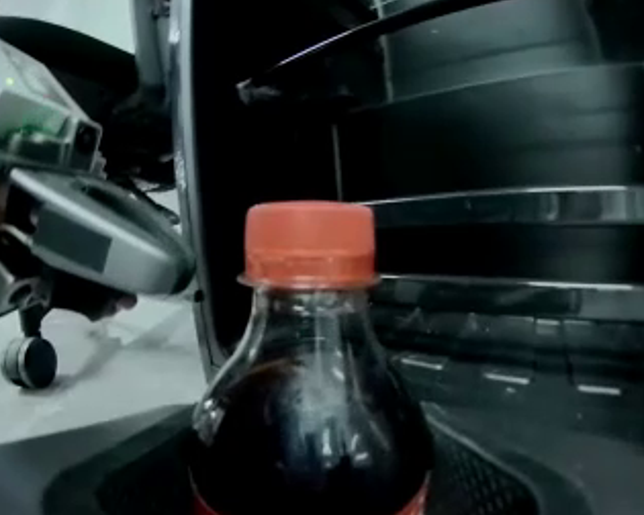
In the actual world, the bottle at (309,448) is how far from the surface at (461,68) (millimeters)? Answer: 452mm
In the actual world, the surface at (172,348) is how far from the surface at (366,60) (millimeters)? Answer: 488mm
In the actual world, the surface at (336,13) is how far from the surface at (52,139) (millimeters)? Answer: 354mm
